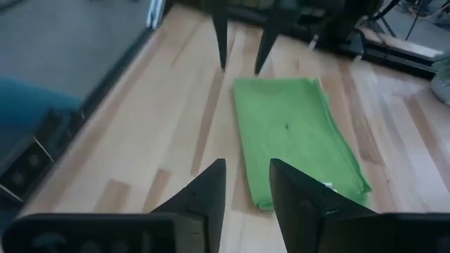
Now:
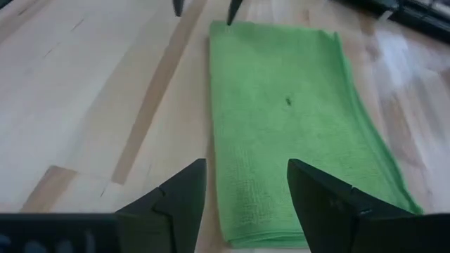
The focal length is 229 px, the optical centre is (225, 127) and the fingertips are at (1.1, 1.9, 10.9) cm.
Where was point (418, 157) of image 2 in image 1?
[380, 158]
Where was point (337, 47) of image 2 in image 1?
[316, 90]
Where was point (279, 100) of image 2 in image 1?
[281, 126]
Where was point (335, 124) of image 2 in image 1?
[318, 139]
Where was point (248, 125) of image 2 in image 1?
[262, 142]
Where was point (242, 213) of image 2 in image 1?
[265, 190]
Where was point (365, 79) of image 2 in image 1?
[343, 106]
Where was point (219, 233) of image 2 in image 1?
[251, 201]
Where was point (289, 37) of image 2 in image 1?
[284, 85]
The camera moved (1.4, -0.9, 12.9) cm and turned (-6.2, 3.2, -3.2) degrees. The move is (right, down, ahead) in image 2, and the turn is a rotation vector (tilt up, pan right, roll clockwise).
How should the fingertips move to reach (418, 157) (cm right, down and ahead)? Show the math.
Same point in image 1: (380, 158)
Lens distortion: small
With the camera's turn undone = (380, 158) rotated by (6.2, -3.2, 3.2) degrees = (359, 140)
Parallax in x = 359 - 418 = -59 px
Pixels from centre = 359 - 225 = 134 px
Depth = (focal length * move right - pixels from centre * move ahead) / parallax = (229 * 1.4 - 134 * 12.9) / (-59) = (320.6 - 1728.6) / (-59) = -1408 / (-59) = 23.9 cm
Right of the camera ~ 20.4 cm
Down from the camera ~ 3.2 cm
Offset = (right, down, depth) - fingertips = (20.4, 3.2, 23.9) - (1.1, 1.9, 10.9) = (19.3, 1.3, 13.0) cm
Between the fingers? no
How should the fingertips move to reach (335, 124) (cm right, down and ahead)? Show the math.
Same point in image 1: (318, 139)
Lens distortion: small
With the camera's turn undone = (318, 139) rotated by (6.2, -3.2, 3.2) degrees = (303, 119)
Parallax in x = 303 - 335 = -32 px
Pixels from centre = 303 - 225 = 78 px
Depth = (focal length * move right - pixels from centre * move ahead) / parallax = (229 * 1.4 - 78 * 12.9) / (-32) = (320.6 - 1006.2) / (-32) = -685.6 / (-32) = 21.4 cm
Right of the camera = (x - centre x) * depth / focal length = (335 - 225) * 21.4 / 229 = 10.3 cm
Down from the camera = (y - centre y) * depth / focal length = (124 - 127) * 21.4 / 229 = -0.3 cm
Offset = (right, down, depth) - fingertips = (10.3, -0.3, 21.4) - (1.1, 1.9, 10.9) = (9.2, -2.2, 10.5) cm
Between the fingers? no
